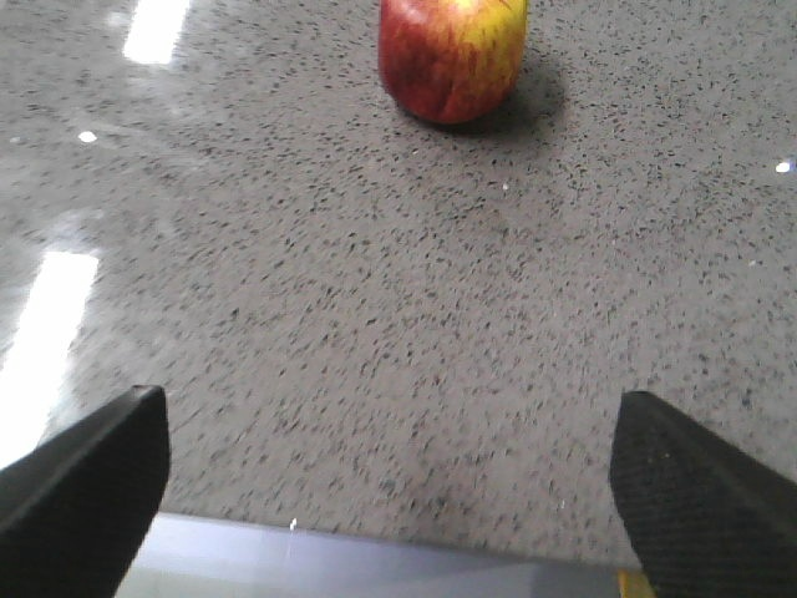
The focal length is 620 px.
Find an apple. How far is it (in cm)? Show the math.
Location: (452, 56)
Edges: (377, 62), (521, 62)
Apparent span = 521 − 377 = 144 px
Real span ≈ 6.4 cm
Distance = focal length × real span ÷ apparent span = 620 × 6.4 ÷ 144 = 27.6 cm
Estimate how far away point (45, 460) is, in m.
0.087
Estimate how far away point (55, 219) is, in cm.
26.8
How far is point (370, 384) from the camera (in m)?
0.250
